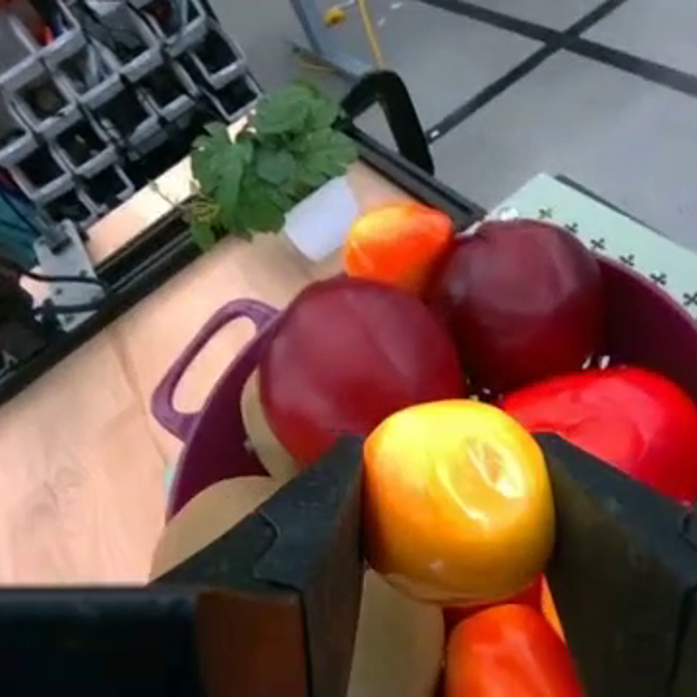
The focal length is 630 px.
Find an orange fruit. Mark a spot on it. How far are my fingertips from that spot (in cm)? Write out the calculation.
Where the fingertips would meet: pixel (446, 463), depth ~ 10.9 cm
Orange fruit: pixel (455, 477), depth ~ 8.6 cm
Forward = object depth - fingertip depth = 8.6 - 10.9 = -2.3 cm
Right of the fingertips ~ -0.1 cm
Down from the fingertips ~ -0.2 cm
Distance = sqrt(forward**2 + right**2 + down**2) = sqrt((-2.3)**2 + (-0.1)**2 + (-0.2)**2) = 2.3 cm
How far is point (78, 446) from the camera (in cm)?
54.1
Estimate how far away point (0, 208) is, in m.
2.036
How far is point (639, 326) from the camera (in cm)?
17.0
